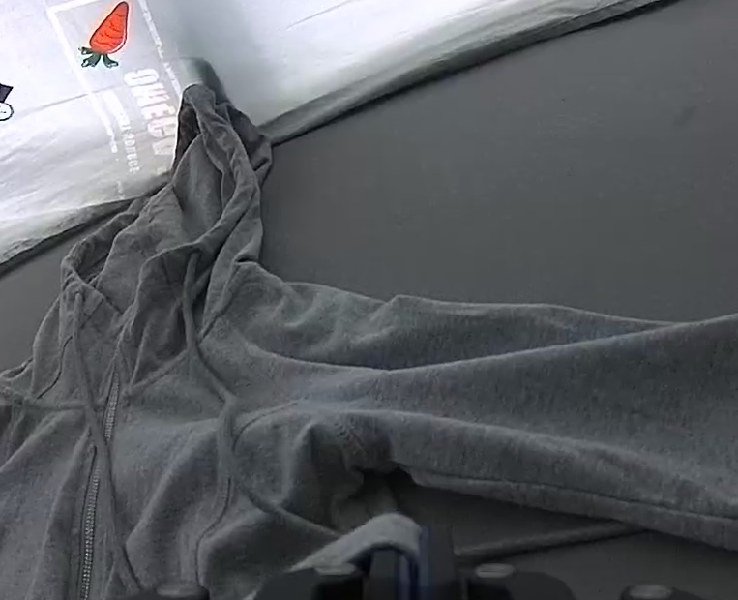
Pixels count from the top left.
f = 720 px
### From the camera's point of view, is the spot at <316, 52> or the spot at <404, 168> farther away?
The spot at <316, 52>

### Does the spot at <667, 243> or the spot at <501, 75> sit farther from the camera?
The spot at <501, 75>

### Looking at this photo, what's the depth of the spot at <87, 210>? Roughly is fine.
670 mm

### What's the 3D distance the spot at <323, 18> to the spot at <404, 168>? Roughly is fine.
170 mm

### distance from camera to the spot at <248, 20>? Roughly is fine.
572 mm

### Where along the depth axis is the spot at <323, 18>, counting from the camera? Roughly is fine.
583 mm

